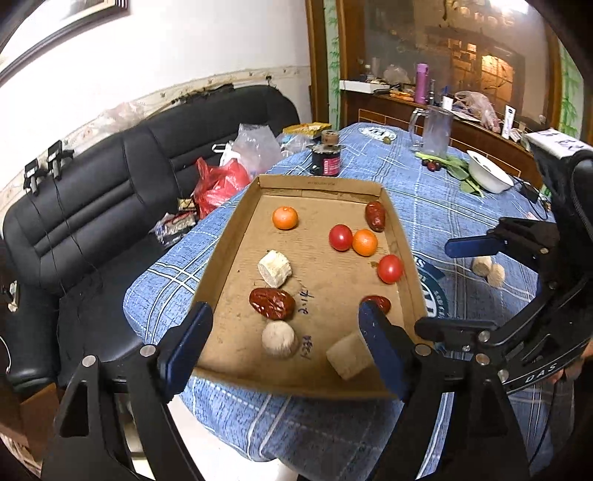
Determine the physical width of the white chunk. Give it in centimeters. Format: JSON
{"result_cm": 3.2}
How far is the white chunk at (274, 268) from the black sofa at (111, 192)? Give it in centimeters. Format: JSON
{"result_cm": 95.4}
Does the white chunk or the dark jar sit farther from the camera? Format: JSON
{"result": "dark jar"}
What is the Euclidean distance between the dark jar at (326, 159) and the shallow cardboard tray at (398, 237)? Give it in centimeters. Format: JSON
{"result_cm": 21.7}
